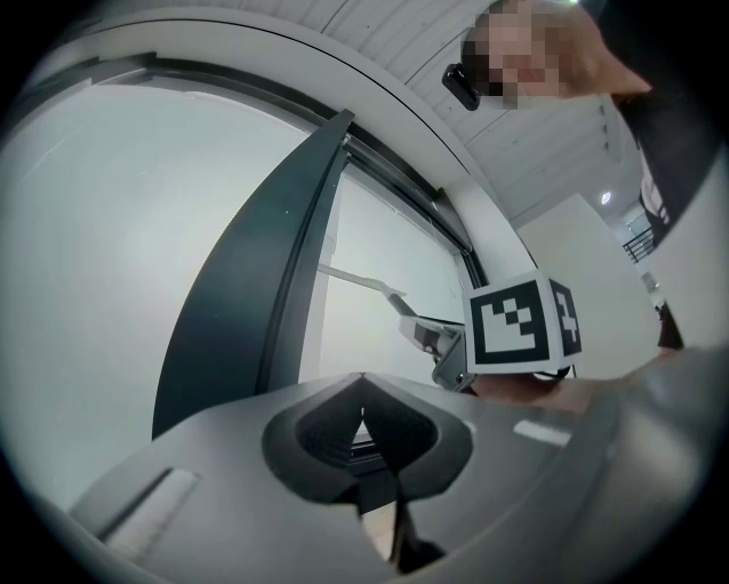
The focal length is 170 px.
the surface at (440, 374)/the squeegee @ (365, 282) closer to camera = surface at (440, 374)
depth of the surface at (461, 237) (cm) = 79.4
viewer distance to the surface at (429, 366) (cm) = 41.0
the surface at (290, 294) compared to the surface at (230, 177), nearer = surface at (290, 294)
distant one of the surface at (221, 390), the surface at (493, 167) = surface at (493, 167)
